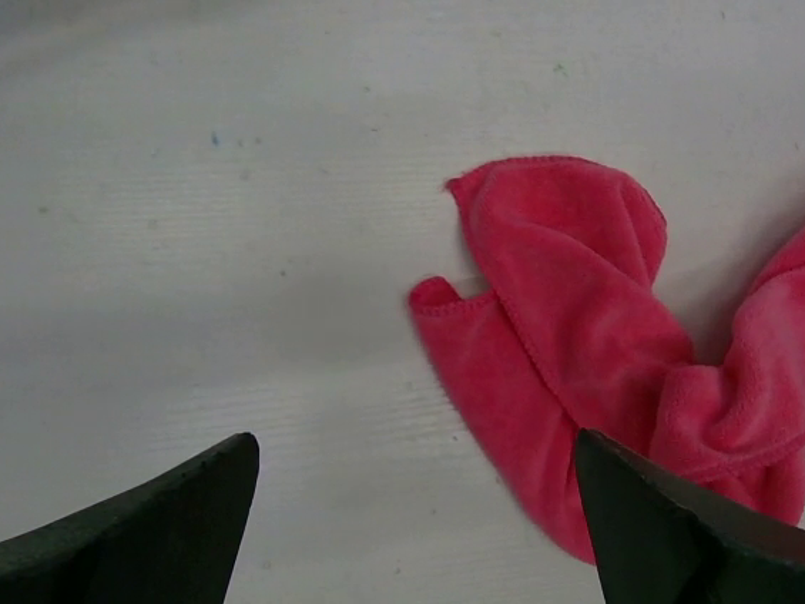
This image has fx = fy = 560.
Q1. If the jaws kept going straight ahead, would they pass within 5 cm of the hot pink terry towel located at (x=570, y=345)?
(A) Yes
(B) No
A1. (B)

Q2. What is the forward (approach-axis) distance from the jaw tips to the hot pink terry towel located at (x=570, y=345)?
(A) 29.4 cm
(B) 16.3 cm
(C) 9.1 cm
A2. (C)

